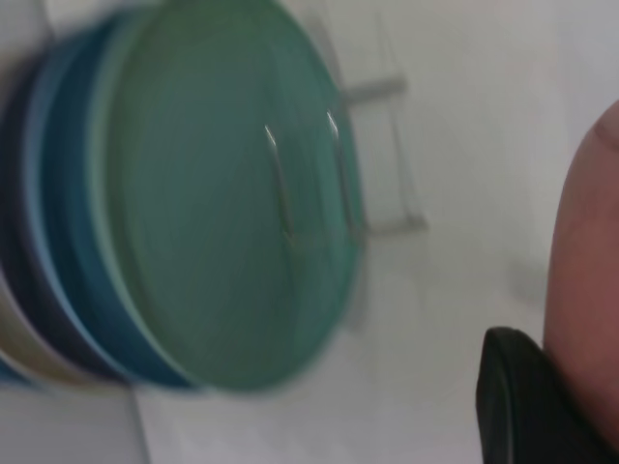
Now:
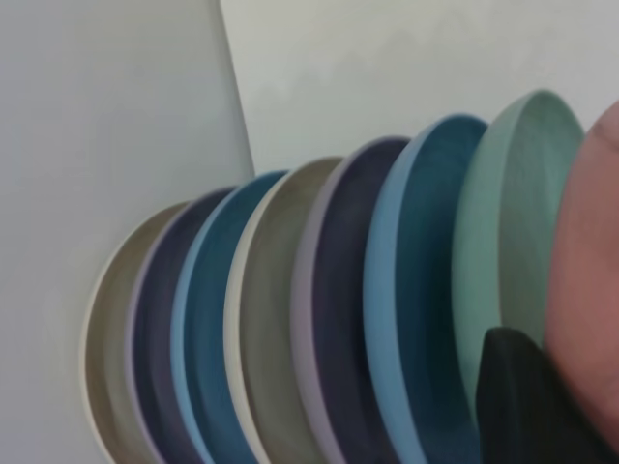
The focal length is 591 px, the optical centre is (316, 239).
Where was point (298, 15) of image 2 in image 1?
out of view
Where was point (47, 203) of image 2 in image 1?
out of view
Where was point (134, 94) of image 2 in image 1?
out of view
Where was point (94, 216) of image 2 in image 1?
out of view
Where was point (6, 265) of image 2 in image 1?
out of view
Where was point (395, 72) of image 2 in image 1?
out of view
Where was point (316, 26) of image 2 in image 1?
out of view
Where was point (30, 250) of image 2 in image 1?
out of view
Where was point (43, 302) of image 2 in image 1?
out of view
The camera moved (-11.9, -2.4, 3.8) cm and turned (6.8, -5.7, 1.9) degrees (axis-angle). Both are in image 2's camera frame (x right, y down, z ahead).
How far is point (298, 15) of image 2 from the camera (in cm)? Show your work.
In image 1: out of view, so can't triangulate
Depth by eye: about 46.0 cm
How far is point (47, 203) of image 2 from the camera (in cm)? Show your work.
In image 1: out of view, so can't triangulate
Depth by eye: about 34.8 cm
